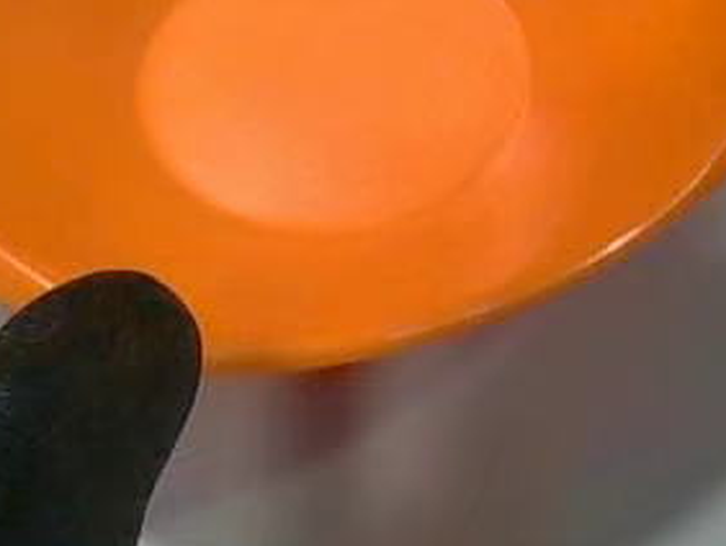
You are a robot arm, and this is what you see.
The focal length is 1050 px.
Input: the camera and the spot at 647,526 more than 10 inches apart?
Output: No
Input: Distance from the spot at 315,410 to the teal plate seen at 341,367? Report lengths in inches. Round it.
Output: I can't spot any teal plate.
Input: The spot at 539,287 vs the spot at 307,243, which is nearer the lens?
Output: Measured from the camera, the closer of the spot at 539,287 and the spot at 307,243 is the spot at 539,287.
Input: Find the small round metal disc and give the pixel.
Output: I can't tell, because I don't see any small round metal disc.
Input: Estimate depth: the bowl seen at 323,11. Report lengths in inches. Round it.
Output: The bowl seen at 323,11 has a depth from the camera of 10 inches.
